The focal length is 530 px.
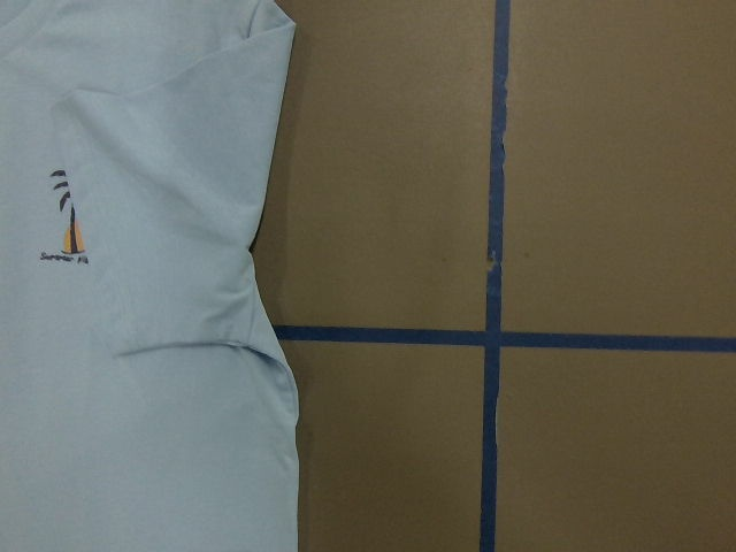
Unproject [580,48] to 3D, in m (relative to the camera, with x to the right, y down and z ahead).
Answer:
(0.143, -0.153, 0.361)

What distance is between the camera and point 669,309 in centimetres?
35.1

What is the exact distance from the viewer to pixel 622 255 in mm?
353

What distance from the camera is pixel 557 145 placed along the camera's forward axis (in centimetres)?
35.8

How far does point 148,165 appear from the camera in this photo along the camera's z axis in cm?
36.6

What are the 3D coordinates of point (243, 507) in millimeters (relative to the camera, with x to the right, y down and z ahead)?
(-83, 154, 351)

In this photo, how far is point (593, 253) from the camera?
1.161 feet

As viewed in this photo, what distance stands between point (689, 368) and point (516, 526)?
0.153 metres

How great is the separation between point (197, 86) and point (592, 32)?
274 millimetres

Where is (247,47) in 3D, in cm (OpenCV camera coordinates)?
(-8.3, -15.5, 36.4)

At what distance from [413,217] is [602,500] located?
8.76 inches

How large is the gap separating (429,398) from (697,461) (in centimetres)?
17.9

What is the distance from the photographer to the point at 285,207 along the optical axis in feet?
1.190

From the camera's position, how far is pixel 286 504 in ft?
1.150

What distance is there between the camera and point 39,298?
0.364 meters

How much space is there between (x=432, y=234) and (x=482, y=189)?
0.045 m

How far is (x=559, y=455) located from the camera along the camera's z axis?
348 millimetres

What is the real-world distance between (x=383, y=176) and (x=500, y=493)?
0.224 meters
